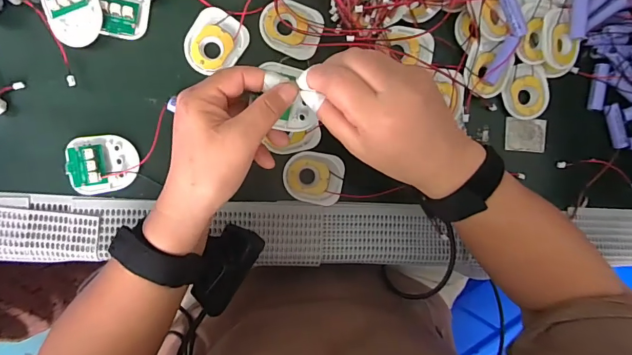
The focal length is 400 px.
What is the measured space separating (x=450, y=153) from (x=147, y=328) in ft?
0.836

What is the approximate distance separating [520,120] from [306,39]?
0.788 ft

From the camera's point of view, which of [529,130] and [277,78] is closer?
[277,78]

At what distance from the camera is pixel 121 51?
1.169 feet

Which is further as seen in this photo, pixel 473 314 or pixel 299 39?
pixel 473 314

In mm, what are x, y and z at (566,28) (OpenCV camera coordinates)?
(246, -146, 392)

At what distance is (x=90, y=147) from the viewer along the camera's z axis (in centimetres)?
34.7

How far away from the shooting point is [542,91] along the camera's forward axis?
414mm

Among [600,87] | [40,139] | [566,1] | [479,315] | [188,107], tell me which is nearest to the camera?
[188,107]

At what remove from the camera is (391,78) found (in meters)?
0.255

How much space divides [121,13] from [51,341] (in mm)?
268

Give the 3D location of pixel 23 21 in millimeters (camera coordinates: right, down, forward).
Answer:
(-253, -135, 346)

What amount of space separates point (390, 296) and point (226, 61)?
0.917 feet

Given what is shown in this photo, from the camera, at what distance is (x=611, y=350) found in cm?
26.7

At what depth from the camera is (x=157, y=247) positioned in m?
0.265

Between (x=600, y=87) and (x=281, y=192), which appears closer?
(x=281, y=192)

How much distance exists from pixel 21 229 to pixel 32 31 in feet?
0.564

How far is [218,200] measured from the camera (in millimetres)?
268

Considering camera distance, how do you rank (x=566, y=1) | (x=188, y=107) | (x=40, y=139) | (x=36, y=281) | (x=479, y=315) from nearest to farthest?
(x=188, y=107), (x=40, y=139), (x=566, y=1), (x=36, y=281), (x=479, y=315)

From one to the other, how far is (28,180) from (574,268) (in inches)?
18.16

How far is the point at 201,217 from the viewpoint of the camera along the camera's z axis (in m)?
0.267

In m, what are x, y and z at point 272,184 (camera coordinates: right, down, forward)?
(-0.041, 0.007, 0.383)

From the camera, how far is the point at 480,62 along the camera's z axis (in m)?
0.402
